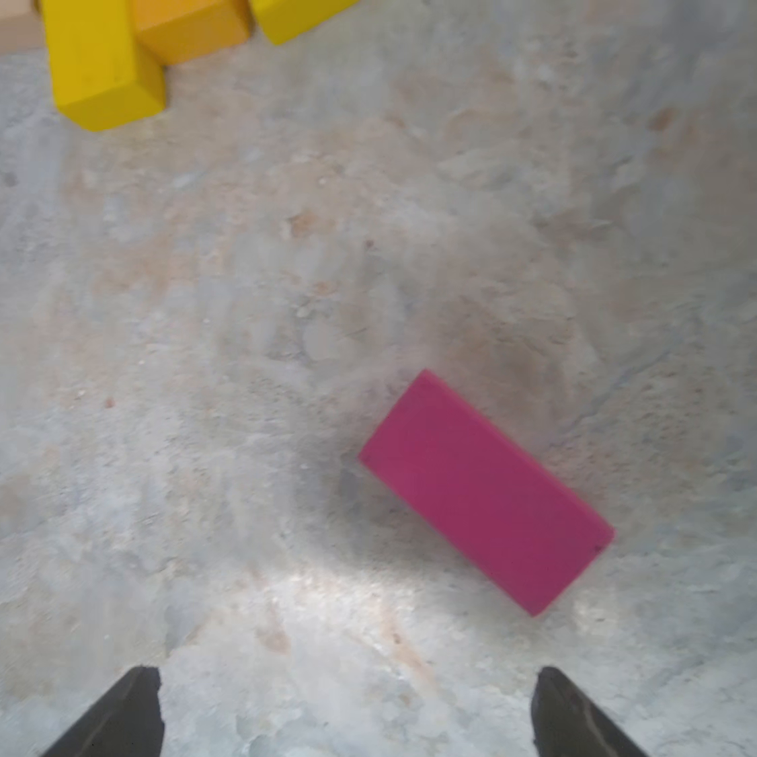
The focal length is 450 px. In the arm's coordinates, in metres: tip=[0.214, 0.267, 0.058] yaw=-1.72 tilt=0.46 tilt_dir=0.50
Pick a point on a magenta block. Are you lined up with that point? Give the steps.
Magenta block: pixel (484, 489)
Going straight down, the gripper lands at: (387, 587)
Error right in the image ≈ 0.026 m
Error up in the image ≈ 0.033 m
Image right, in the arm's axes = (cos(yaw), sin(yaw)) = (cos(-1.72), sin(-1.72)) = (-0.149, -0.989)
Image up, in the arm's axes = (-sin(yaw), cos(yaw)) = (0.989, -0.149)
Move = error right × image right + error up × image up = 0.026 × (-0.149, -0.989) + 0.033 × (0.989, -0.149) = (0.029, -0.031) m
New position = tip + move = (0.214, 0.267) + (0.029, -0.031) = (0.243, 0.236) m
Length of the move = √(0.029² + (-0.031)²) = 0.042 m
Lined up (within 0.02 m)? 0.042 ≥ 0.02, so no
